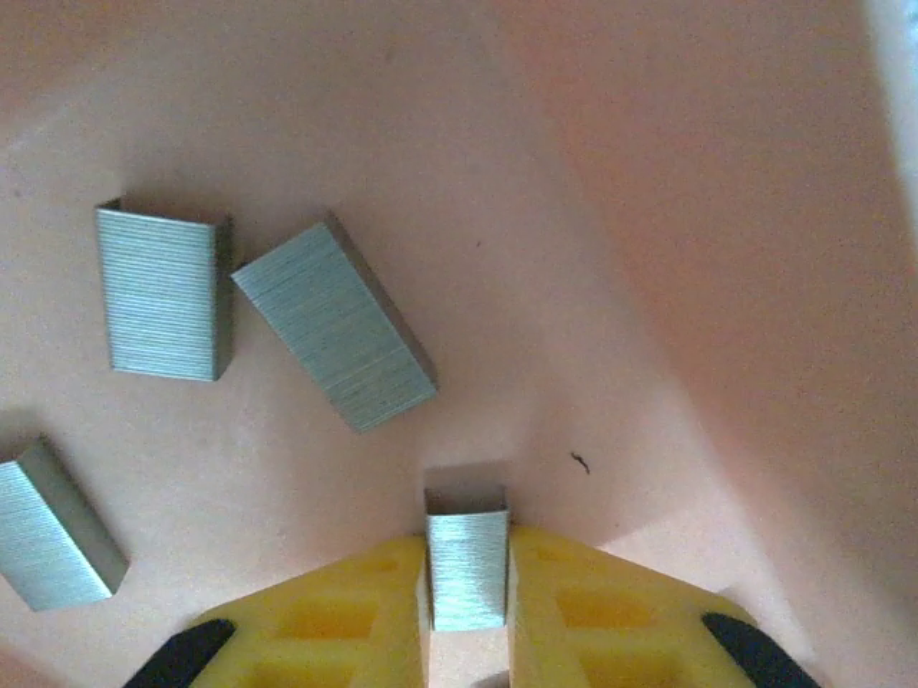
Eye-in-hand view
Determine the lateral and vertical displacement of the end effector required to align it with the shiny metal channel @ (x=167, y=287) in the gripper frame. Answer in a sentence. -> Centering the claw on the shiny metal channel @ (x=167, y=287) means moving it 0.034 m left and 0.051 m up.
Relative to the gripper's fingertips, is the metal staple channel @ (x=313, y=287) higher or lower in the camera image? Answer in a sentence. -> In the camera image, the metal staple channel @ (x=313, y=287) appears higher than the gripper's fingertips.
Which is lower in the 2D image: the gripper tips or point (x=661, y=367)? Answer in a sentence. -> The gripper tips are lower in the 2D image.
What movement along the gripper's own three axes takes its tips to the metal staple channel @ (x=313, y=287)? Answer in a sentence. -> Along the gripper's own axes, the metal staple channel @ (x=313, y=287) is offset from the fingertips by 0.018 m left, 0.051 m up and 0.009 m back.
